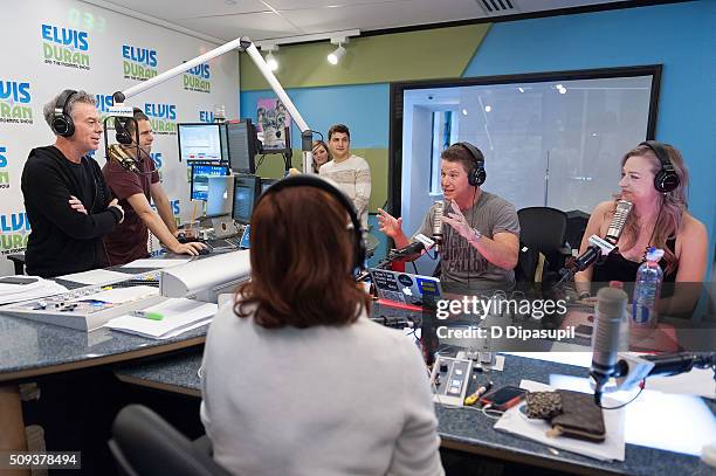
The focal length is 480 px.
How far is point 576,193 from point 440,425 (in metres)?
3.81

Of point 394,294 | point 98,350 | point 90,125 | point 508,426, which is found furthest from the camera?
point 90,125

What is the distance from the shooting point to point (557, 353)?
1585 mm

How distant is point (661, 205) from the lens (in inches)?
79.7

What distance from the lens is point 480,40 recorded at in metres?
4.47

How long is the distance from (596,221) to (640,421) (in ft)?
4.02

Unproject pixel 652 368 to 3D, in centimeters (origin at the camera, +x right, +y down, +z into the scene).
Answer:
(64, 29, 105)

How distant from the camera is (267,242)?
0.85 m

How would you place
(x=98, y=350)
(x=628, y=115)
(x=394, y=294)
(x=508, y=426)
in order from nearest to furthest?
1. (x=508, y=426)
2. (x=98, y=350)
3. (x=394, y=294)
4. (x=628, y=115)

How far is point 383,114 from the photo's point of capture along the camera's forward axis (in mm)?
4980

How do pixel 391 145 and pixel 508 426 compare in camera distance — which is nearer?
pixel 508 426

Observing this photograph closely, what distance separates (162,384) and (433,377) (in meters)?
0.79

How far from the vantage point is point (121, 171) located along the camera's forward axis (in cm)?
283

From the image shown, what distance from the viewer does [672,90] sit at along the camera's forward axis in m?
3.88

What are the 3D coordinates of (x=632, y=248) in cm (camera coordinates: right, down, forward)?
(117, 5, 206)

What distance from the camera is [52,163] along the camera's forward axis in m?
2.17

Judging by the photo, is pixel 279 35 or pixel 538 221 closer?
pixel 538 221

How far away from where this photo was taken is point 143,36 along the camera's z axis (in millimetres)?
4418

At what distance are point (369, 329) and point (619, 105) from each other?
419 cm

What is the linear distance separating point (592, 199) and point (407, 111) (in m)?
2.33

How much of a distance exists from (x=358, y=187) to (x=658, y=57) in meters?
2.66

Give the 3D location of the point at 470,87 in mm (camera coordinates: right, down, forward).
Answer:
(1106, -1478, 4723)
